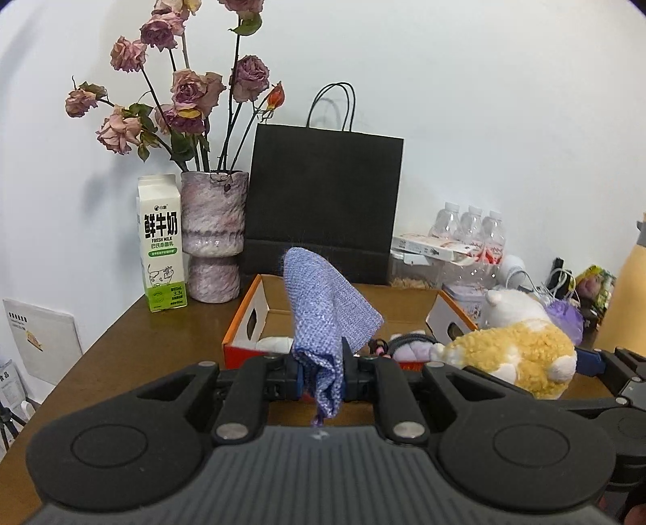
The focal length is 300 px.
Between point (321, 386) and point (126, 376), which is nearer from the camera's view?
point (321, 386)

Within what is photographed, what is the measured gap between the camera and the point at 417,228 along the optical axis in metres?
0.631

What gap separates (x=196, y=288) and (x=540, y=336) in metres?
0.530

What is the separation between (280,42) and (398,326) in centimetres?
61.5

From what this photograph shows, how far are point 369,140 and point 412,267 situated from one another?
24.1 centimetres

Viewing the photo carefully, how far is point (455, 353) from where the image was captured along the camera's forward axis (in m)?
0.170

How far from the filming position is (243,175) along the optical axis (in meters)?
0.488

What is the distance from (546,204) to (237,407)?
2.816ft

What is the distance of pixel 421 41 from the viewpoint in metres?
0.496

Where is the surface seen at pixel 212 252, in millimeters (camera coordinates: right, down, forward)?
(-185, -29, 489)

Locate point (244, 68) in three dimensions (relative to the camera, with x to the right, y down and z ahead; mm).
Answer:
(-109, -285, 348)

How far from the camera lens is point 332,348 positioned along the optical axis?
4.38 inches

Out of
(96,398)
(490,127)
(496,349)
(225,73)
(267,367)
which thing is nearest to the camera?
(267,367)

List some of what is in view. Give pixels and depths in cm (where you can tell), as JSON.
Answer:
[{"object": "purple woven cloth", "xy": [323, 319], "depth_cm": 12.0}, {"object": "orange cardboard box", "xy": [242, 323], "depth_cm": 36.2}, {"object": "milk carton", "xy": [162, 246], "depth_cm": 45.1}, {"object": "black paper bag", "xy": [323, 202], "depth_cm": 49.5}, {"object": "white card", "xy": [45, 343]}]

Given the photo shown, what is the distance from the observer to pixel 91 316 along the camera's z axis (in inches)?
25.64

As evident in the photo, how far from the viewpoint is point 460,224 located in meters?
0.614

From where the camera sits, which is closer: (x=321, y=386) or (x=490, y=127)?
(x=321, y=386)

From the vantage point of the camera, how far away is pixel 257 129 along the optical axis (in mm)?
457
